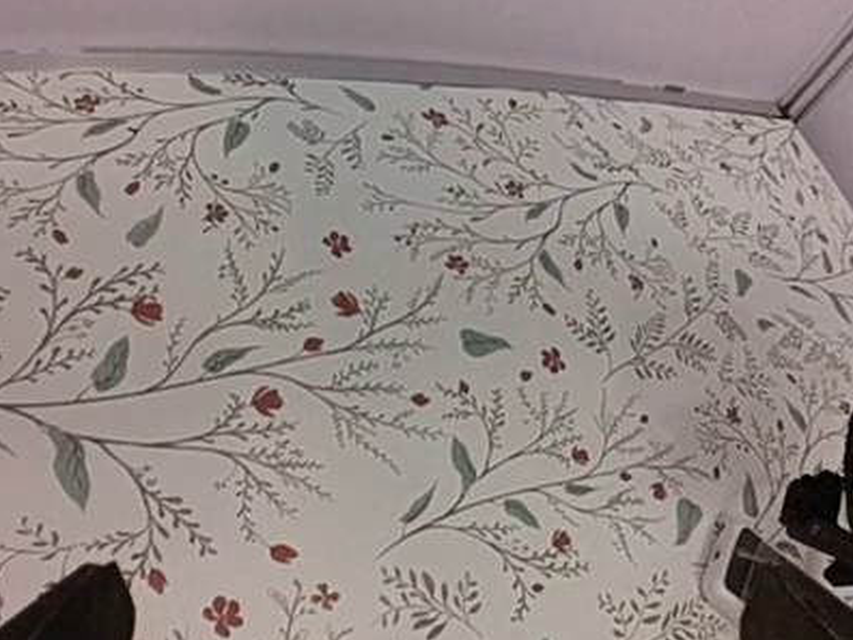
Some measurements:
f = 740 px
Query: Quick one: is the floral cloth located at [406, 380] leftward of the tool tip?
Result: Yep.
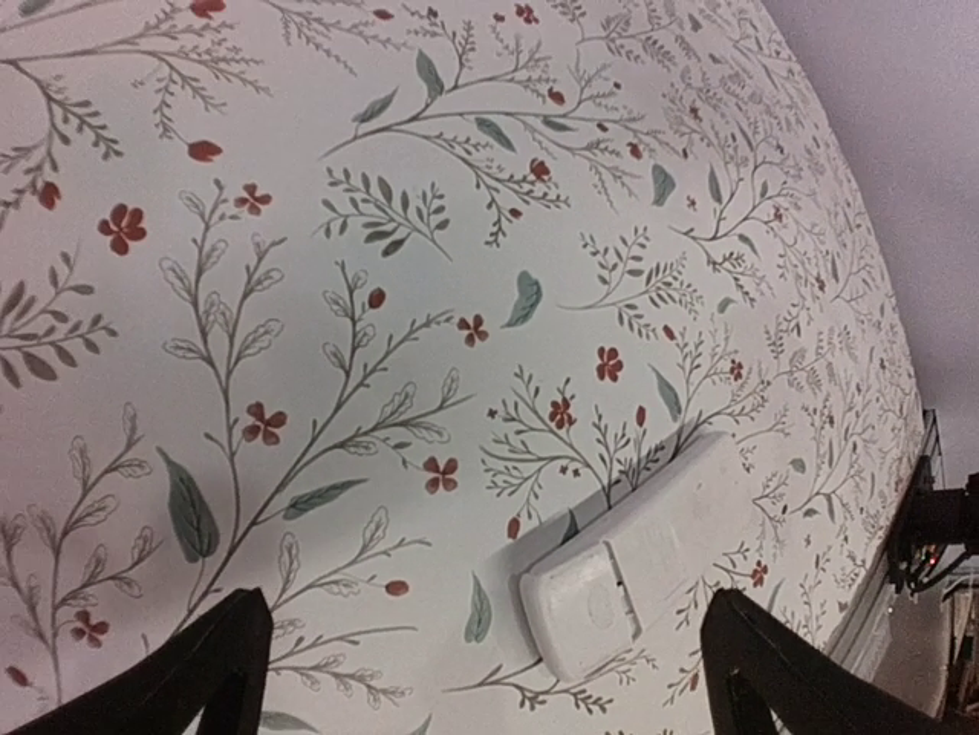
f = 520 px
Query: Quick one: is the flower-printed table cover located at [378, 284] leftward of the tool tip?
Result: Yep.
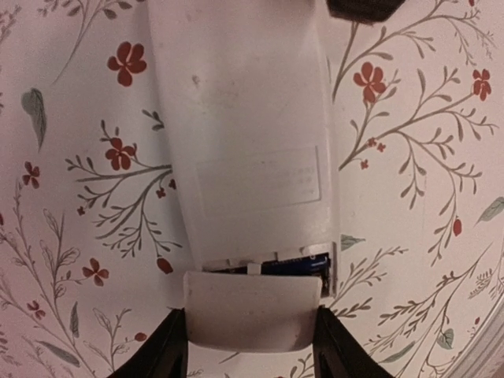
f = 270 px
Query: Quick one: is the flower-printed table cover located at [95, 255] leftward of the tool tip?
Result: Yep.
